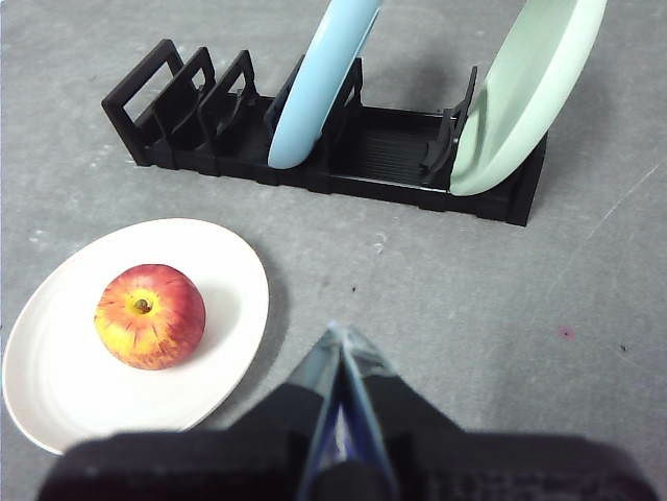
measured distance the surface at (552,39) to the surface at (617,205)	18.0 cm.
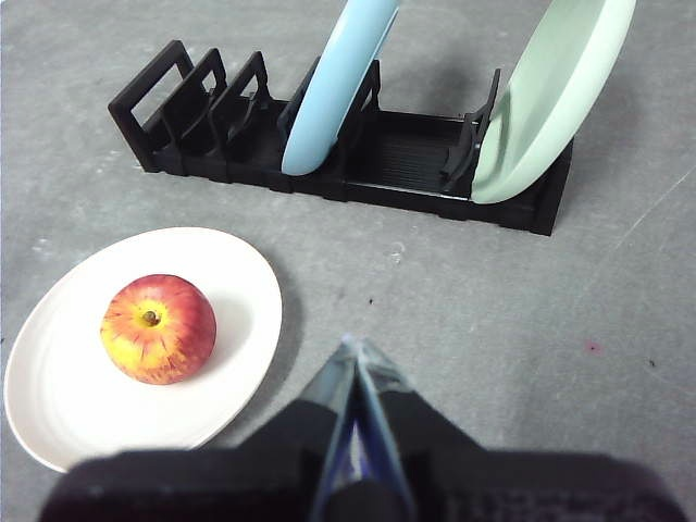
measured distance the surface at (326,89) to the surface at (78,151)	36.0 cm.
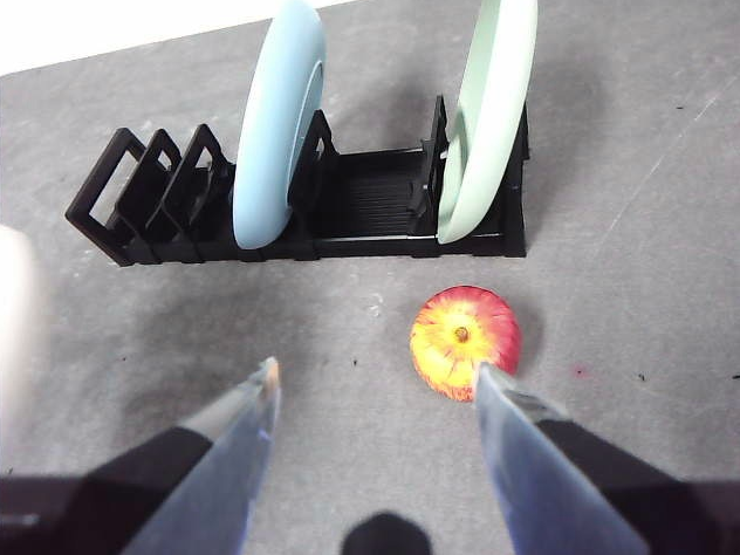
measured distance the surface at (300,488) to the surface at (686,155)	38.9 cm.
